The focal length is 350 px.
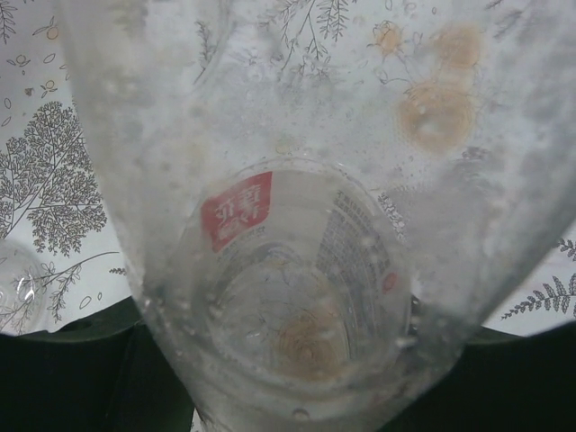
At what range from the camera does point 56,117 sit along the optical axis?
0.22 meters

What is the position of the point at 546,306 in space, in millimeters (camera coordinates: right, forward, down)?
(136, 179, 45)

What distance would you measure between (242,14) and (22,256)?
0.645 ft

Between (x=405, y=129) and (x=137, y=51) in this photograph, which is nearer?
(x=405, y=129)

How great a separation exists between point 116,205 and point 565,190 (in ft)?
0.82

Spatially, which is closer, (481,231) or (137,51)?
(481,231)

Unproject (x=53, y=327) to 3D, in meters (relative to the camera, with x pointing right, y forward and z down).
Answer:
(-0.129, 0.199, 0.061)

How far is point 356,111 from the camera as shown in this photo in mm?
201

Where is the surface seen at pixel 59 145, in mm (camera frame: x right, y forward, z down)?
(-135, 214, -45)

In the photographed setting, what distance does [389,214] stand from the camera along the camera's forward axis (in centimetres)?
19.2

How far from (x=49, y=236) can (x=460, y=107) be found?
0.814 ft

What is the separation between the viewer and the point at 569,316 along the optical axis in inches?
6.98

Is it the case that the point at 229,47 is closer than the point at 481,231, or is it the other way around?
the point at 481,231

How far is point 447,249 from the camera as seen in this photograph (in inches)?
7.34

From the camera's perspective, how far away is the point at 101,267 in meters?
0.20

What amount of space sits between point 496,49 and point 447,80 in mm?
33

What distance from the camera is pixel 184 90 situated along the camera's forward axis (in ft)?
0.70

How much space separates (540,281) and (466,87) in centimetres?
11.2

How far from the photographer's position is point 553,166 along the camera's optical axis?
188 millimetres

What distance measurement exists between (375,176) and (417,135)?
0.110 ft

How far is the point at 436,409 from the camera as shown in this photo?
2.51 inches
